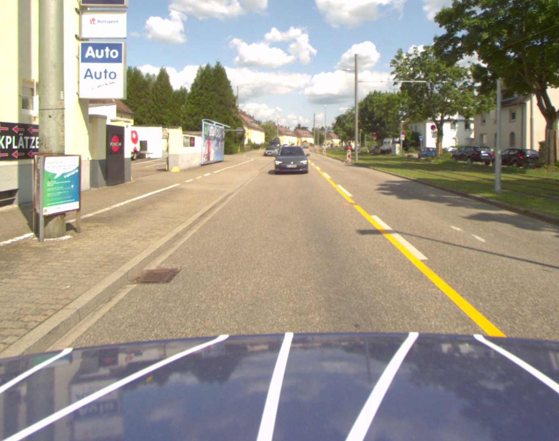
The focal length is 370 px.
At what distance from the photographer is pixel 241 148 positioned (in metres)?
58.6

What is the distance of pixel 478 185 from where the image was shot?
14.8 metres

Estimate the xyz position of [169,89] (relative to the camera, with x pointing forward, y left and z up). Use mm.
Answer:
(63994, 19765, 23596)

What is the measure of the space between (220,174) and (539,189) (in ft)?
47.0

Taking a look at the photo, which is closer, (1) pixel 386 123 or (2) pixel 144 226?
(2) pixel 144 226

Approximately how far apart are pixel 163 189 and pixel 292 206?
5.14 metres

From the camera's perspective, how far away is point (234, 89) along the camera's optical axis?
5386cm

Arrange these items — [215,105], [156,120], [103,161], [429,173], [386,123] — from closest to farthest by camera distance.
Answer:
[103,161], [429,173], [215,105], [386,123], [156,120]

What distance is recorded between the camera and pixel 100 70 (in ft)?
32.1

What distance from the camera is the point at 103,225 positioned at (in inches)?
292

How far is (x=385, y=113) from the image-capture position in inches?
2127

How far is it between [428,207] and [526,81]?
2148cm

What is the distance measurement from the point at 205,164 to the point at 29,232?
62.5ft

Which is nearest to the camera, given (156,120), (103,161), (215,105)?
(103,161)

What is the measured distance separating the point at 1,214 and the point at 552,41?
87.7ft

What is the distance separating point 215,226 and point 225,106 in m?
47.1

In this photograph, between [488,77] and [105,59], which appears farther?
[488,77]

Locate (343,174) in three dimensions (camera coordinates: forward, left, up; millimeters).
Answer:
(18924, -3371, 2411)

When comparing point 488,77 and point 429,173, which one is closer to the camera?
point 429,173

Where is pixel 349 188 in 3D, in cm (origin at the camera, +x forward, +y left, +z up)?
(1308, -251, 116)

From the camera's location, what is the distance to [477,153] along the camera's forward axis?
2961cm

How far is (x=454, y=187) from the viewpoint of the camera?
44.7ft

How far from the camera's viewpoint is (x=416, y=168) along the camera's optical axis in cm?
2476
